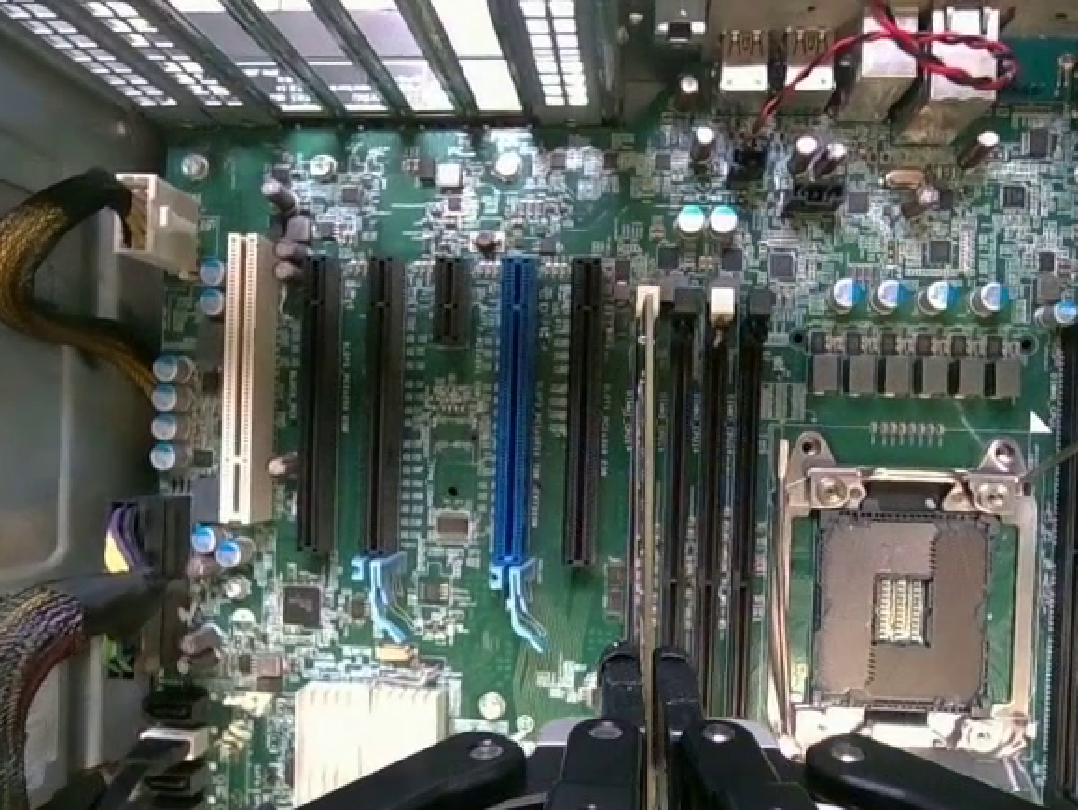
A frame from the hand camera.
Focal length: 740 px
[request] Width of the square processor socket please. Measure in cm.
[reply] Somewhere near 4.8 centimeters.
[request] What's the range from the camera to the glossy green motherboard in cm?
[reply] The camera is 22.7 centimeters from the glossy green motherboard.
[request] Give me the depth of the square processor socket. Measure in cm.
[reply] That's 21.6 centimeters.
